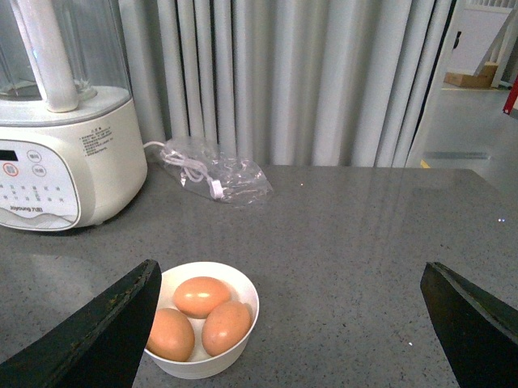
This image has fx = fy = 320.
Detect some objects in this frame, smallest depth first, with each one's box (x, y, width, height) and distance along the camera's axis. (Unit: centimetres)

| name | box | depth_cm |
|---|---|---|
| white bowl | [145, 262, 114, 117] | 26.5 |
| brown egg | [146, 308, 49, 54] | 28.5 |
| brown egg | [202, 301, 50, 55] | 29.2 |
| brown egg | [173, 276, 58, 42] | 32.8 |
| clear plastic bag | [159, 137, 114, 68] | 61.0 |
| white power cord | [143, 141, 80, 59] | 61.0 |

